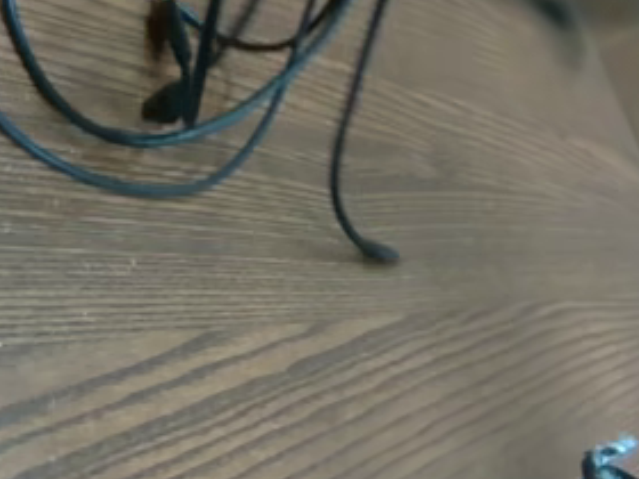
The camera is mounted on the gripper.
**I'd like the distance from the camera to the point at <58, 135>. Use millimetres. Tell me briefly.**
The point at <58, 135> lies at roughly 281 mm from the camera.

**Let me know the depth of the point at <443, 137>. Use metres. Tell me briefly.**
The distance from the camera to the point at <443, 137> is 0.549 m.

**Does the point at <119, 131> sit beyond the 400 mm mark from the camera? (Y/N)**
N.

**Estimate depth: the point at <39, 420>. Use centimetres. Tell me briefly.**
From where the picture was taken, the point at <39, 420> is about 23.5 cm away.

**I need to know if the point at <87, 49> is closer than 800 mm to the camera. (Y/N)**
Y.

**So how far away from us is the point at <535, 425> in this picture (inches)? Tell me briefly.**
The point at <535, 425> sits 19.5 in from the camera.

